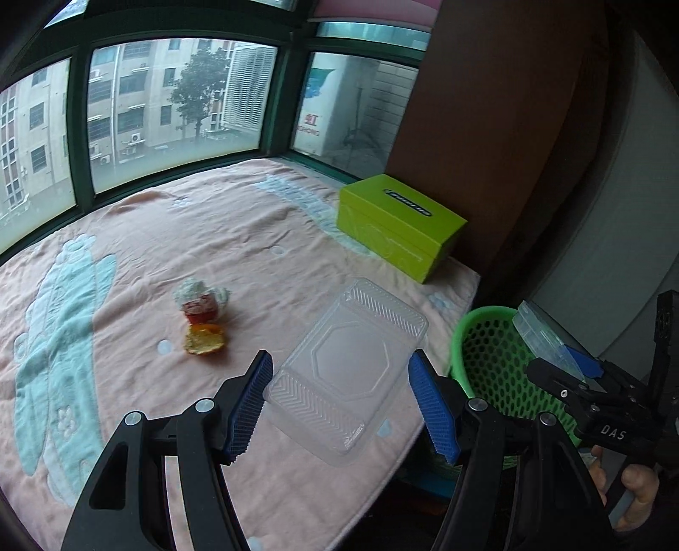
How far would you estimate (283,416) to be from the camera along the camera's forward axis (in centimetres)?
9.9

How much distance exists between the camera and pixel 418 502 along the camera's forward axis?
1.205 feet

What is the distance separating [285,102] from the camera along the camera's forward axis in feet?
2.21

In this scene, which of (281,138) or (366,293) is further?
(281,138)

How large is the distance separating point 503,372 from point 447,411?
0.47m

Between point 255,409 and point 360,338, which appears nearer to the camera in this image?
point 255,409

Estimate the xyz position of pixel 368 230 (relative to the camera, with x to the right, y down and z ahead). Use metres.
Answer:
(0.053, -0.102, 0.455)

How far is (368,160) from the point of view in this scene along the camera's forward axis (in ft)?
3.72

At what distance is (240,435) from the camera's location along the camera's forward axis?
0.07 metres

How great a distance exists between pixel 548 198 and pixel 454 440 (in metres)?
0.83

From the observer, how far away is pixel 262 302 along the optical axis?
327mm

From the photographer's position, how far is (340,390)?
0.356 ft

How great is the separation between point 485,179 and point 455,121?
12.6 centimetres

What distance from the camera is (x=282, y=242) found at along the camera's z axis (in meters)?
0.43

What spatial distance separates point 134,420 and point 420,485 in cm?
47.5

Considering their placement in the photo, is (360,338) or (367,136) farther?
(367,136)

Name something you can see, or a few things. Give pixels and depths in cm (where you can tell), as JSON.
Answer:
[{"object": "lime-green box", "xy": [399, 225], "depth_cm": 40.2}, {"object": "red wrapper", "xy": [200, 299], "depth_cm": 25.0}, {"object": "clear rectangular plastic container", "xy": [346, 369]}, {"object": "orange peel", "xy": [204, 339], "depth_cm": 25.1}]

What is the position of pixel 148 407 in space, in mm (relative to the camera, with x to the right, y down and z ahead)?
(-191, 119, 189)
